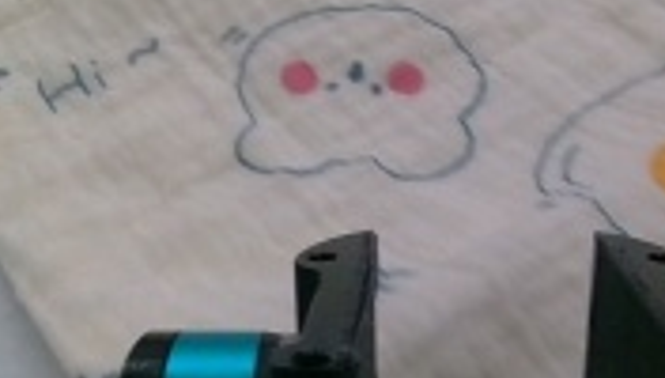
Estimate depth: point (372, 1). Report lengths in cm.
Answer: 20.4 cm
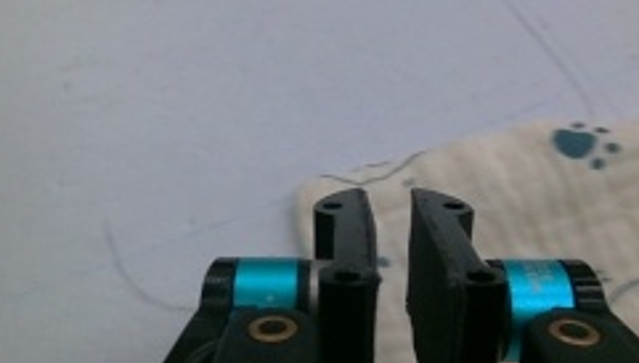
Estimate depth: point (473, 239). Report lengths in cm.
Answer: 14.9 cm
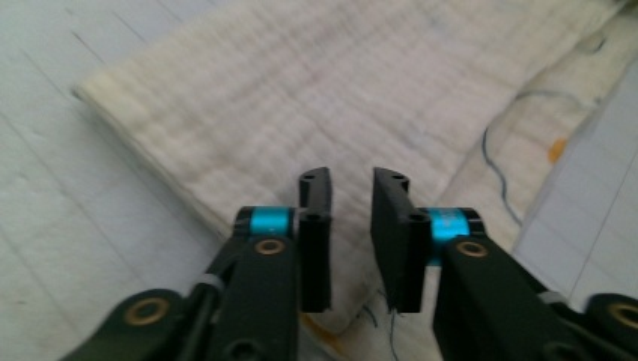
Estimate depth: point (608, 220). Report lengths in cm.
Answer: 13.5 cm
